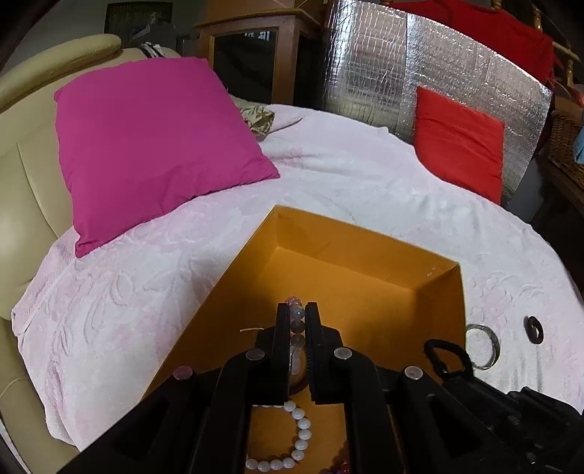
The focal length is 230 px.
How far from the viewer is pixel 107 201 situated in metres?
0.247

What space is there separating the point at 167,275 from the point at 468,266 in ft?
1.374

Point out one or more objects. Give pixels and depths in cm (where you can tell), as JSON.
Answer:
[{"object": "open orange box", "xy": [368, 255], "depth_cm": 22.6}, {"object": "small black ring", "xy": [532, 330]}, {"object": "metal bangle", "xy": [481, 347]}, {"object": "white pearl bracelet", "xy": [289, 439]}, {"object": "pink bedspread", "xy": [143, 293], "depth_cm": 21.8}, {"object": "pale bead bracelet", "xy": [297, 323]}]

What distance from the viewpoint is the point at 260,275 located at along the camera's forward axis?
0.239m

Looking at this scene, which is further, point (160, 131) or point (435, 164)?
point (435, 164)

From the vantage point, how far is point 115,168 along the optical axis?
0.248 meters

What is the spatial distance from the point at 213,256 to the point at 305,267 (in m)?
0.110

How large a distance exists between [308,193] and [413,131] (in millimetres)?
727

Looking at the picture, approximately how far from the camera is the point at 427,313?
0.663 ft

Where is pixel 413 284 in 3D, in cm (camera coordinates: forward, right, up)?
(22.4, 13.2, -5.0)

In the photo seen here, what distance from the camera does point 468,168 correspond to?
596mm

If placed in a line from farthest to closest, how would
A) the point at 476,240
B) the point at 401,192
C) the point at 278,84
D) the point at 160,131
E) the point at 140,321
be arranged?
the point at 278,84
the point at 401,192
the point at 476,240
the point at 160,131
the point at 140,321

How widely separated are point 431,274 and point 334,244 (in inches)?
4.28

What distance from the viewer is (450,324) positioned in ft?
0.517

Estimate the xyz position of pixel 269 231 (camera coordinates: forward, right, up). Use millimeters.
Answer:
(232, -22, 6)

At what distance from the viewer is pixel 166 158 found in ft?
0.969

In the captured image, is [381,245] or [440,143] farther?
[440,143]

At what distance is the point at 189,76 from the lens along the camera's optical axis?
0.342m
